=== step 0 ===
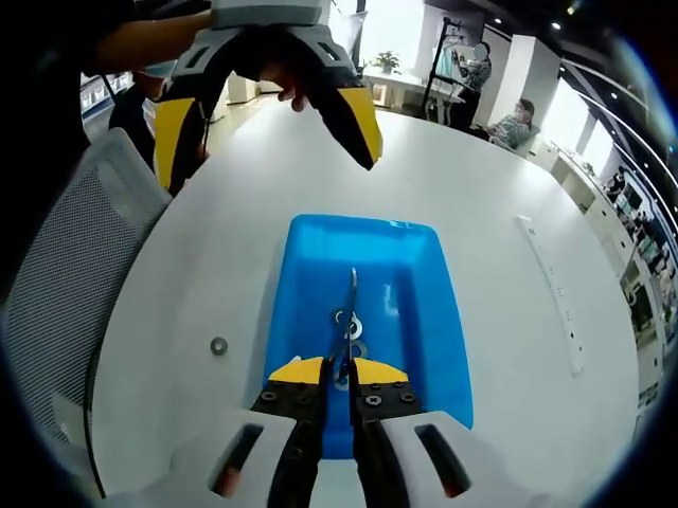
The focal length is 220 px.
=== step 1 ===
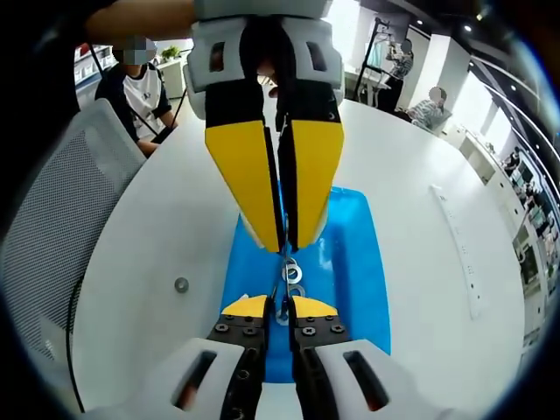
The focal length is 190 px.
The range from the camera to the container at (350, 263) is 7 inches.
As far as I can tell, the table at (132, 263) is 6 inches from the camera.
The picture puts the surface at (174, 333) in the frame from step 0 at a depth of 6 inches.
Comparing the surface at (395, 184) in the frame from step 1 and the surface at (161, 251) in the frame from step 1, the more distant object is the surface at (395, 184) in the frame from step 1.
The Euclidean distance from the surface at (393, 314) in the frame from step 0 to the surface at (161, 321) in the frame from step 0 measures 9 inches.
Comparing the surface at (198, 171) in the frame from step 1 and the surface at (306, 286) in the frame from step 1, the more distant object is the surface at (198, 171) in the frame from step 1.
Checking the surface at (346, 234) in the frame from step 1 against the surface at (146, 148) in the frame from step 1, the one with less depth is the surface at (346, 234) in the frame from step 1.
